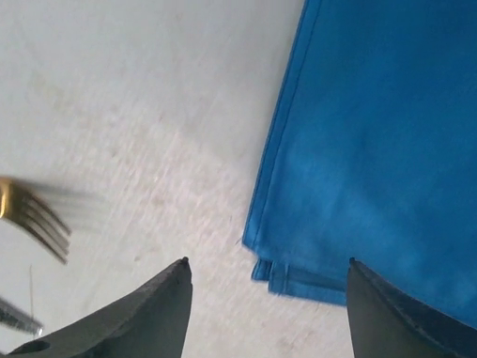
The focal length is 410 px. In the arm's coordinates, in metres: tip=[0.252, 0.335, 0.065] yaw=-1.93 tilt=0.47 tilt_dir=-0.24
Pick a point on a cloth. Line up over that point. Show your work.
Cloth: pixel (463, 165)
Where the gripper would land: (274, 211)
Offset right in the image ≈ 0.085 m
Offset up in the image ≈ 0.026 m
Image right, in the arm's axes = (cos(yaw), sin(yaw)) = (cos(-1.93), sin(-1.93)) = (-0.352, -0.936)
Image up, in the arm's axes = (-sin(yaw), cos(yaw)) = (0.936, -0.352)
Move = offset right × image right + offset up × image up = 0.085 × (-0.352, -0.936) + 0.026 × (0.936, -0.352) = (-0.006, -0.089) m
New position = tip + move = (0.252, 0.335) + (-0.006, -0.089) = (0.246, 0.246) m
Distance to move = √((-0.006)² + (-0.089)²) = 0.089 m
Already lined up (within 0.02 m)? 0.089 ≥ 0.02, so no
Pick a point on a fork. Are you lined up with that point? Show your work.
Fork: pixel (4, 194)
Where the gripper would land: (274, 211)
Offset right in the image ≈ -0.133 m
Offset up in the image ≈ 0.008 m
Image right, in the arm's axes = (cos(yaw), sin(yaw)) = (cos(-1.93), sin(-1.93)) = (-0.352, -0.936)
Image up, in the arm's axes = (-sin(yaw), cos(yaw)) = (0.936, -0.352)
Move = offset right × image right + offset up × image up = -0.133 × (-0.352, -0.936) + 0.008 × (0.936, -0.352) = (0.054, 0.122) m
New position = tip + move = (0.252, 0.335) + (0.054, 0.122) = (0.306, 0.457) m
Distance to move = √(0.054² + 0.122²) = 0.133 m
Lined up (within 0.02 m)? 0.133 ≥ 0.02, so no
